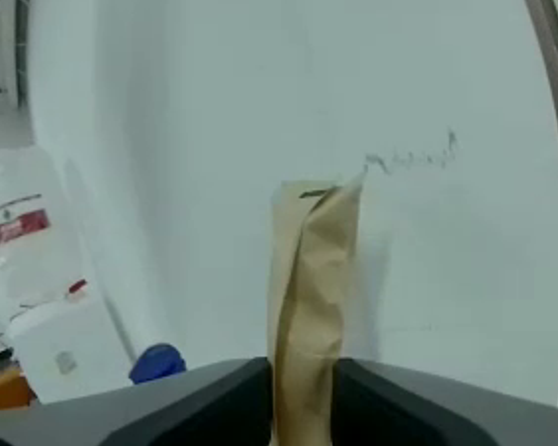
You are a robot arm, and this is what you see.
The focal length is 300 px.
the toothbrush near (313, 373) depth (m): 0.101
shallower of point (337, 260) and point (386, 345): point (337, 260)
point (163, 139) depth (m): 0.273
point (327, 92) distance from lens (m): 0.135
